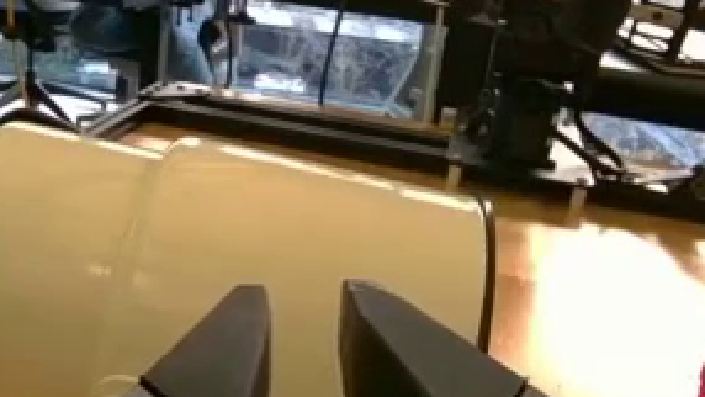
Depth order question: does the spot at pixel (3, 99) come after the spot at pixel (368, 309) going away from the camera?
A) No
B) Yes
B)
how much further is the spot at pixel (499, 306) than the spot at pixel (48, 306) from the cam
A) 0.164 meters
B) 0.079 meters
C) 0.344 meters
C)
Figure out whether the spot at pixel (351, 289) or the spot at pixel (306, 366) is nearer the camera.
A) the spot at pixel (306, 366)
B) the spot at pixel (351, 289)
B)
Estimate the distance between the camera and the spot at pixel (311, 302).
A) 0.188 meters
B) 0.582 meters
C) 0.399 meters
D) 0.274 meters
A)
